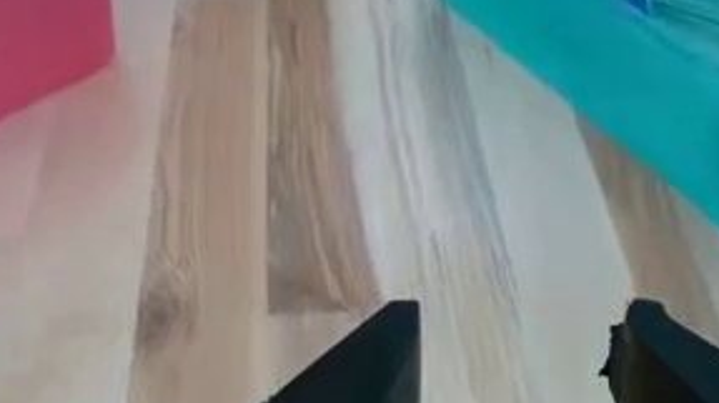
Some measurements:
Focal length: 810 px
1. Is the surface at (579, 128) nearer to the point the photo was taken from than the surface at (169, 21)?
Yep.
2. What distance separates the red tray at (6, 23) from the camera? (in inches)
Approx. 12.8 inches.
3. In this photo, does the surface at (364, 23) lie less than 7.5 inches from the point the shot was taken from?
Nope.
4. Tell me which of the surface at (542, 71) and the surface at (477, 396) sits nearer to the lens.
The surface at (477, 396).
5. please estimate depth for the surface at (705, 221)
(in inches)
Approx. 12.1 inches.
